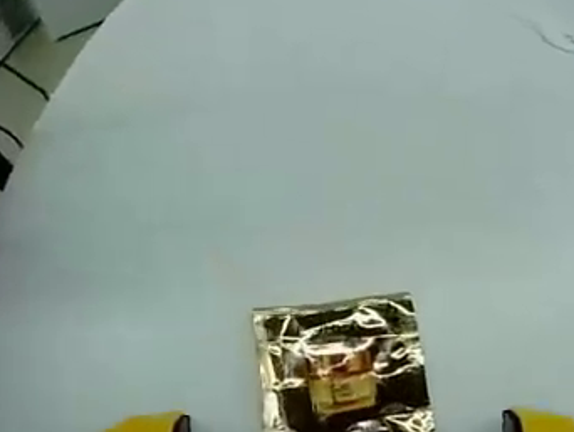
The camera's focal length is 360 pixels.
Input: Which is farther from the spot the photo was taken from, the white table at (x=358, y=103) or the spot at pixel (x=56, y=375)?
Output: the white table at (x=358, y=103)
Input: Which is further off, the spot at pixel (x=259, y=377) or the spot at pixel (x=163, y=269)?
Output: the spot at pixel (x=163, y=269)
Input: the spot at pixel (x=234, y=66) vs the flat gold foil packet at (x=344, y=380), which is further away
Output: the spot at pixel (x=234, y=66)
Input: What distance separates the flat gold foil packet at (x=344, y=380) from the white table at (x=358, y=103)?
Output: 5.9in
Input: Can you tell if the spot at pixel (x=537, y=247) is more than 3in away from the camera?
Output: yep
